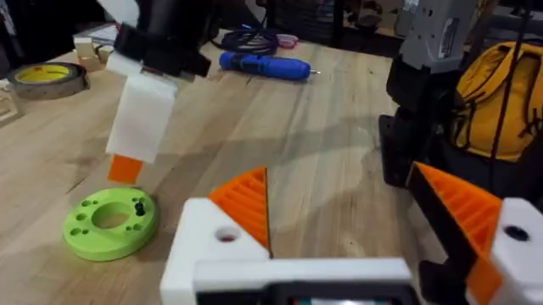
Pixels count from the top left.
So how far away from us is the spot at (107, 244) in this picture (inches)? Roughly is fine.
12 inches or so.
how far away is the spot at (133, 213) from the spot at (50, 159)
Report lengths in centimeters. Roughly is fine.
My estimate is 18 centimeters.
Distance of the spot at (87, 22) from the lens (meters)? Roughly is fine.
About 2.24 meters from the camera.
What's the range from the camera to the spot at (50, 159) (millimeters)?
It's 411 millimeters away.
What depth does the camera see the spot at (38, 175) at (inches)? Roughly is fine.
About 15 inches from the camera.
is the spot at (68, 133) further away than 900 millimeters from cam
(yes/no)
No
